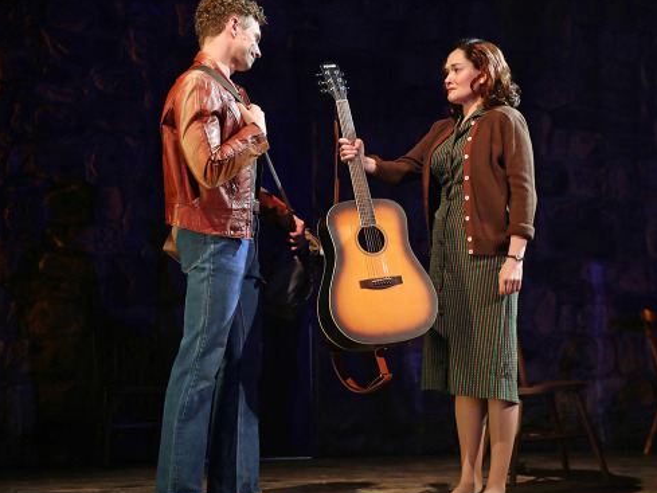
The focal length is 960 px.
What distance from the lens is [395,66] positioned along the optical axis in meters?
5.75

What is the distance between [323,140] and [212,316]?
9.25ft

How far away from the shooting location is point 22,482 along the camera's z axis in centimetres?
454

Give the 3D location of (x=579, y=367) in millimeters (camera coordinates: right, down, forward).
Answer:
(1524, 733, 5787)

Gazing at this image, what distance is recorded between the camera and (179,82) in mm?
3061

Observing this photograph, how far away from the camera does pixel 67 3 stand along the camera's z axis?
18.1ft

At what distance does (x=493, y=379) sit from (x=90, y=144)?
314 centimetres

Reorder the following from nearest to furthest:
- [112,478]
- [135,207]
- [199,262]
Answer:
[199,262] → [112,478] → [135,207]

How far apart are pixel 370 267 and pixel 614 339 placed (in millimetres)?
3111

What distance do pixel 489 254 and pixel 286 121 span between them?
2649 millimetres

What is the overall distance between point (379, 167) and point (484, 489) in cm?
122

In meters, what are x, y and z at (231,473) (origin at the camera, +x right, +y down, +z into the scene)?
(-0.31, 0.74, 3.10)

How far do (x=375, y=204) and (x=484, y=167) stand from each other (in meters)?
0.40

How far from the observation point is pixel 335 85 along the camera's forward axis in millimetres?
3472

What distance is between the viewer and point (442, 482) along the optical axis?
4.24m

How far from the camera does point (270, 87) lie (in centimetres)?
564

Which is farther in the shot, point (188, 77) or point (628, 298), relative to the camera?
point (628, 298)

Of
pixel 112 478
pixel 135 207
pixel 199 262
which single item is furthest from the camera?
pixel 135 207

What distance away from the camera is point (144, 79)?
5.57 m

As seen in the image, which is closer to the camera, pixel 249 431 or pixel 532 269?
pixel 249 431

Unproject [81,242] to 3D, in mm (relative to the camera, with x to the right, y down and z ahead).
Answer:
(-1399, -23, 5423)

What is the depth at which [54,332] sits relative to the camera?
17.5 ft

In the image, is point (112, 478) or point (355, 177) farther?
point (112, 478)
